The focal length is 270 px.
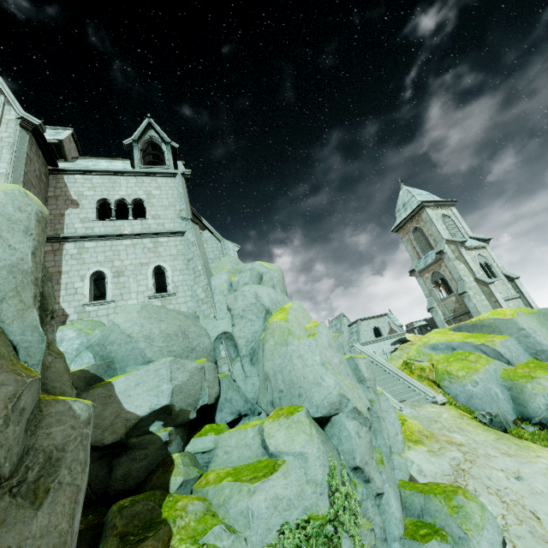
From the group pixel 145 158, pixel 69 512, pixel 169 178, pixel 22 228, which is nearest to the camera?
pixel 69 512

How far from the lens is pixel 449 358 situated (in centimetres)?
1939

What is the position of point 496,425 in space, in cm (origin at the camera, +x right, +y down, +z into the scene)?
(1088, 740, 1342)

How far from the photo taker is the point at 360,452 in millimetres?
8977

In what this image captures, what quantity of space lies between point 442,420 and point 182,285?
15467 millimetres

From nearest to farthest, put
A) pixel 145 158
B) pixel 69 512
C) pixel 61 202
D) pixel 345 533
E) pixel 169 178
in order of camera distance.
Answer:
pixel 69 512 < pixel 345 533 < pixel 61 202 < pixel 169 178 < pixel 145 158

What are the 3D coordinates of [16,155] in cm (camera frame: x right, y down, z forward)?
(-1261, -581, 1343)

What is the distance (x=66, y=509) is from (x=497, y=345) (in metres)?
23.2

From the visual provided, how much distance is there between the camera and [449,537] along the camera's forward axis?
8375 millimetres

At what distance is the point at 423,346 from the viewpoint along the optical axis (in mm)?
21078

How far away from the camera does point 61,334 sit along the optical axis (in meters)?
12.4

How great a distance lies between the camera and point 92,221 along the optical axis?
16.4 metres

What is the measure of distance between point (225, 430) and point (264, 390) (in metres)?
2.22

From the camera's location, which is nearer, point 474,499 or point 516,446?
point 474,499

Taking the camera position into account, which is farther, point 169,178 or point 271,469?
point 169,178

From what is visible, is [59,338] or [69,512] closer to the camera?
[69,512]

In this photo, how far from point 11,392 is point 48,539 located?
1849 millimetres

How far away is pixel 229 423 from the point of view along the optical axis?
38.9 feet

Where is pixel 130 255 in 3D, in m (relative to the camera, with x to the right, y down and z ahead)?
(-8.42, -1.08, 16.08)

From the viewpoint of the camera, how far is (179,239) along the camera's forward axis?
1753 centimetres

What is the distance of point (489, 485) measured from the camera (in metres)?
9.96

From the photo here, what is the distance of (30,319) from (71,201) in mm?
15871

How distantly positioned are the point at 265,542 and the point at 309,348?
539 centimetres
